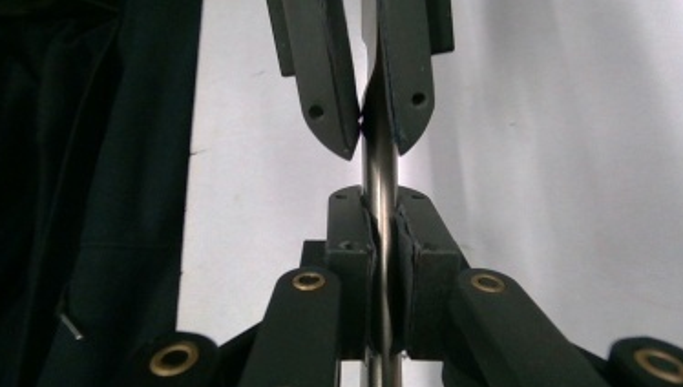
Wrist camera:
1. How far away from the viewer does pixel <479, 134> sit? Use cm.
14.7 cm
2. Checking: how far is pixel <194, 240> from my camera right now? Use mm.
157 mm
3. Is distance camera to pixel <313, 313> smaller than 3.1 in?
Yes
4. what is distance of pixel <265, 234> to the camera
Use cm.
15.2 cm
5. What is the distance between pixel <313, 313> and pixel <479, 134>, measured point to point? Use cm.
11.0 cm
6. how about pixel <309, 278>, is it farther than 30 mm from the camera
Yes
